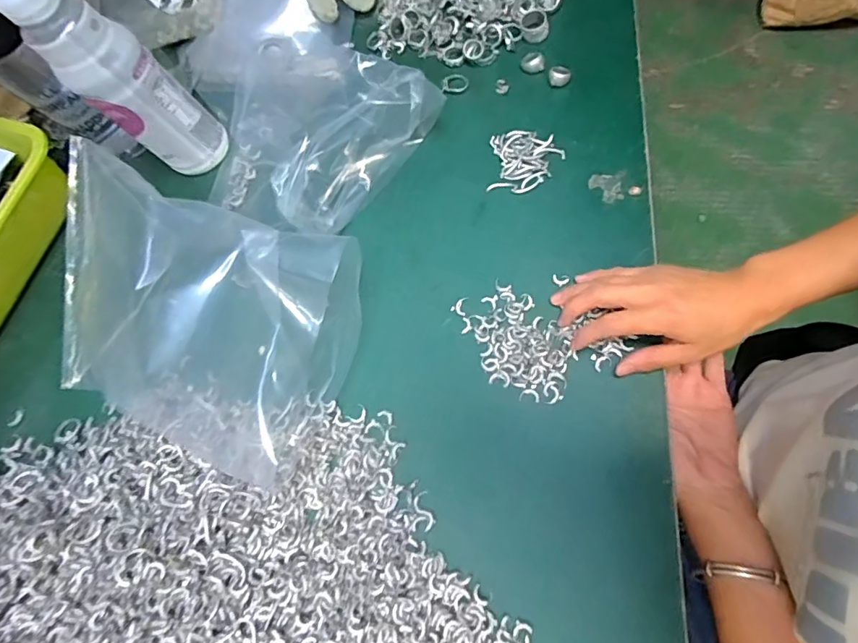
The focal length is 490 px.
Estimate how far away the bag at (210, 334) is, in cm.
39.0
